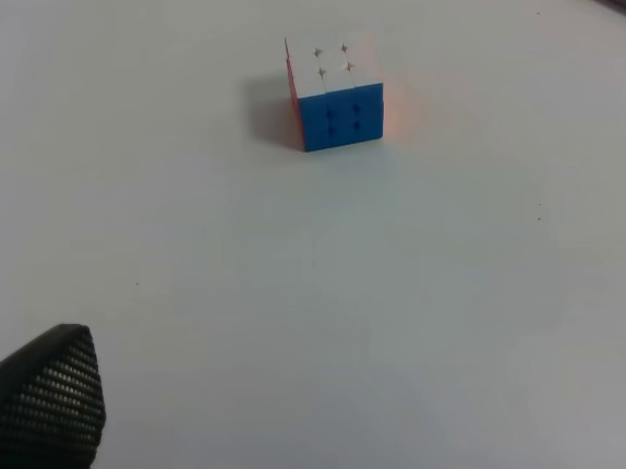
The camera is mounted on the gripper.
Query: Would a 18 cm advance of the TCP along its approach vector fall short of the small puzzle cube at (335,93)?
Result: yes
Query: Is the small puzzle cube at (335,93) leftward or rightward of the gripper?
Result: The small puzzle cube at (335,93)? left.
